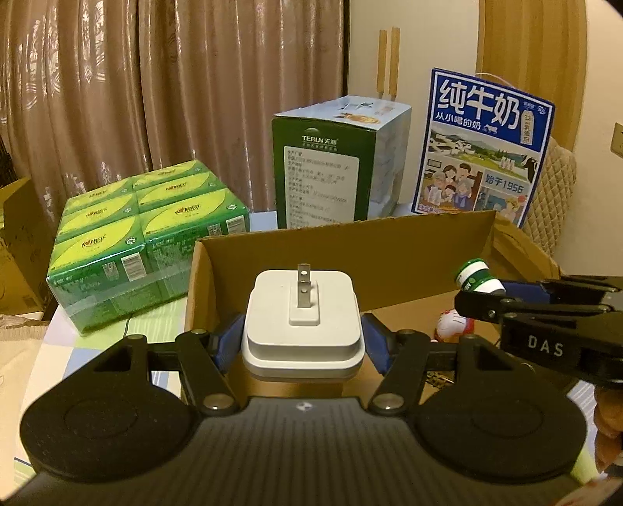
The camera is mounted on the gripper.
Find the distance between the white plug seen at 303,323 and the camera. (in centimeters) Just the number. 12.8
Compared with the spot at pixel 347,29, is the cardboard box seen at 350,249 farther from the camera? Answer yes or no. no
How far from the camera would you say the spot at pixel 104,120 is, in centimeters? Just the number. 99.4
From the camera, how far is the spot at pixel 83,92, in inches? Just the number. 34.5
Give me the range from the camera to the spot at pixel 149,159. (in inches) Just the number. 45.1
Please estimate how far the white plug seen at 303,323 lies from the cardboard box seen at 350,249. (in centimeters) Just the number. 15.5
